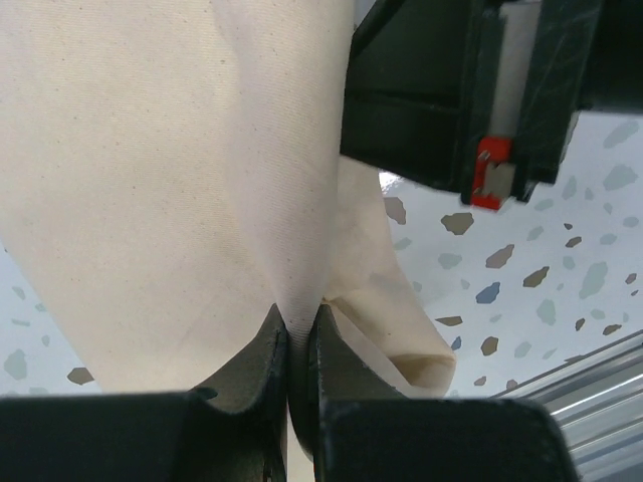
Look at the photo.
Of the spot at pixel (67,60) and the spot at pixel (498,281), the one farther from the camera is the spot at pixel (498,281).
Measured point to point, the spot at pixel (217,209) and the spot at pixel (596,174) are 0.221 metres apart.
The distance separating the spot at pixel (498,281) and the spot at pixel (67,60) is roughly 0.267 metres.
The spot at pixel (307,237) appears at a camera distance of 0.123 metres.
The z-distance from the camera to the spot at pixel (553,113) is 0.083 metres.
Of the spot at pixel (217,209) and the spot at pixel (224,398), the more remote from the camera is the spot at pixel (217,209).
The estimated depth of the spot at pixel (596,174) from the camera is 0.231 metres.
